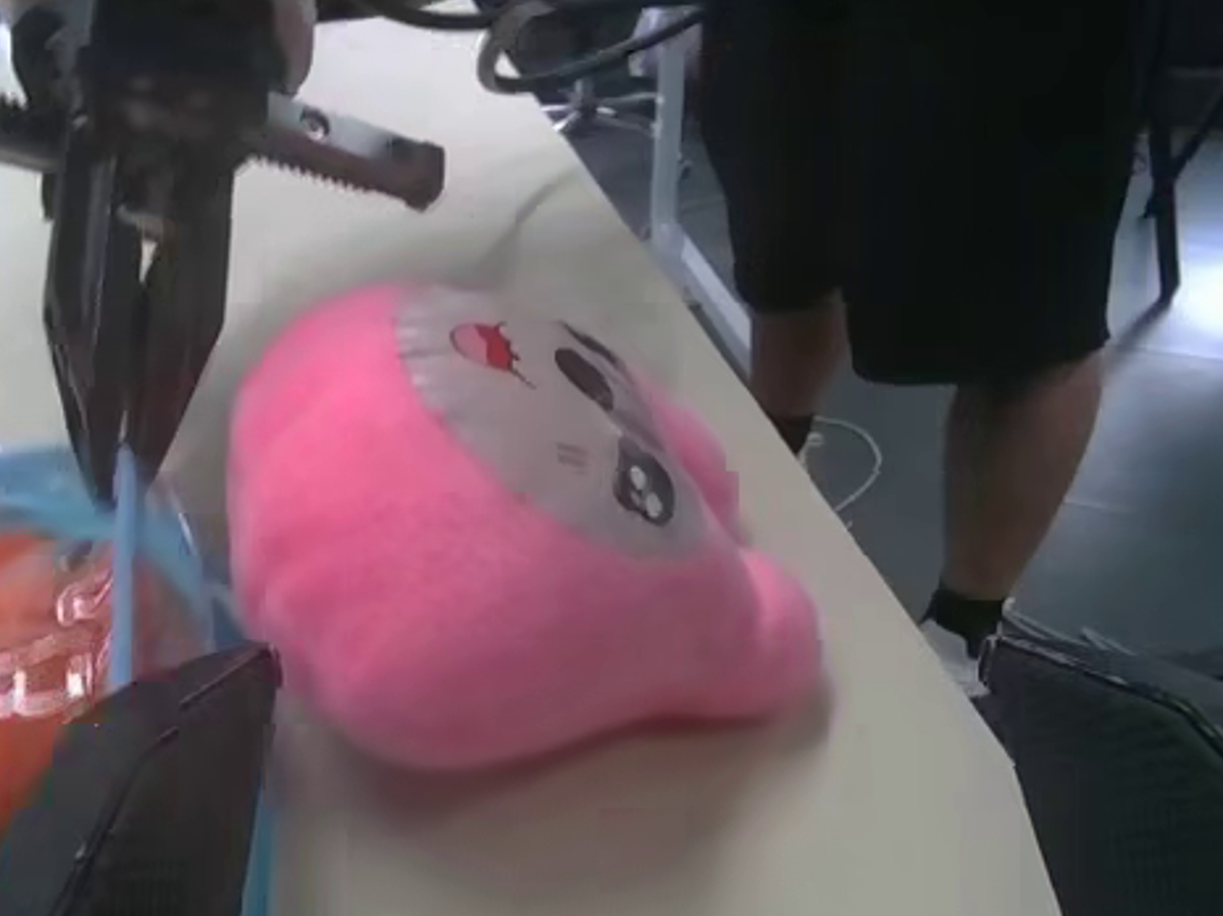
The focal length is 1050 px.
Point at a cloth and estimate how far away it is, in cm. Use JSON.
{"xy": [495, 569], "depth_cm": 14.4}
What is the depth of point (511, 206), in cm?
38.2
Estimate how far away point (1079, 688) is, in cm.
8.5
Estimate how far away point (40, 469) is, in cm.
21.4
